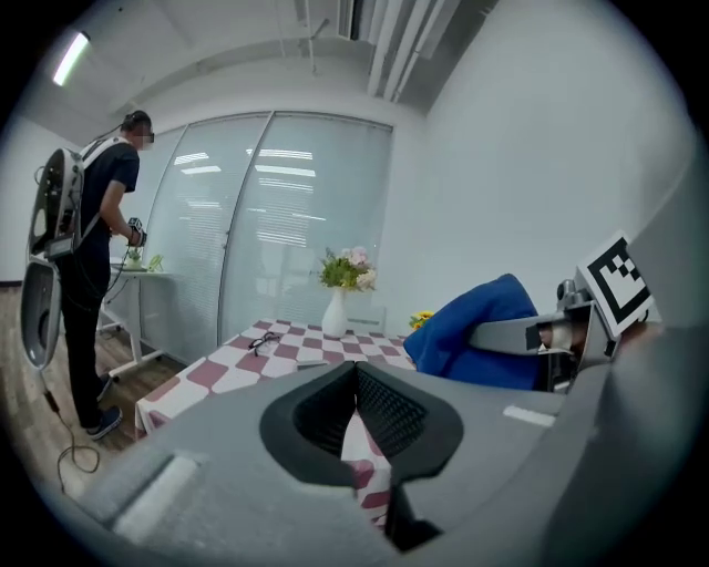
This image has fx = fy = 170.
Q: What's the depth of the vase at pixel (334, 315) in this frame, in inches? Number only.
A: 24.3
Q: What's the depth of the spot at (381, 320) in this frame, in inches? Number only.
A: 43.9
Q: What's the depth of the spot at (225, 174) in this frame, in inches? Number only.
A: 39.9
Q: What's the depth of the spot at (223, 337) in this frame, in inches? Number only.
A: 41.6
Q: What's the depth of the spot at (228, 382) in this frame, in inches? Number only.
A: 9.8
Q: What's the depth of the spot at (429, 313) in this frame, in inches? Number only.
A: 24.2
